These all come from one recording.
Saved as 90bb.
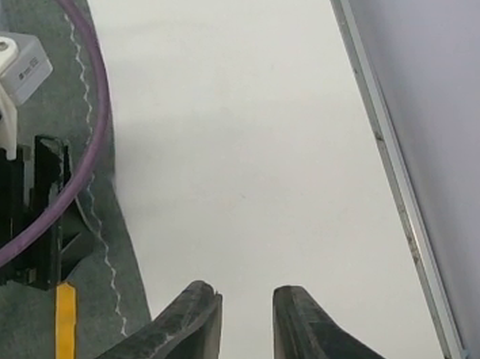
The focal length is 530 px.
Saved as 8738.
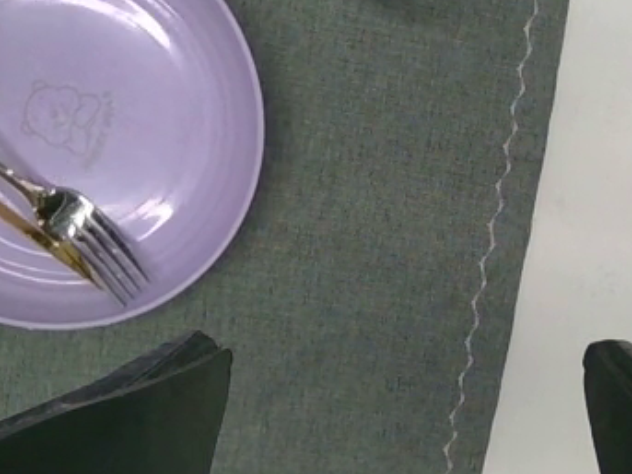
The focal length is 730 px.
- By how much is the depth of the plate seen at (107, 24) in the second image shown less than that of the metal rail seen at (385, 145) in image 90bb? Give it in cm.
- 18.4 centimetres.
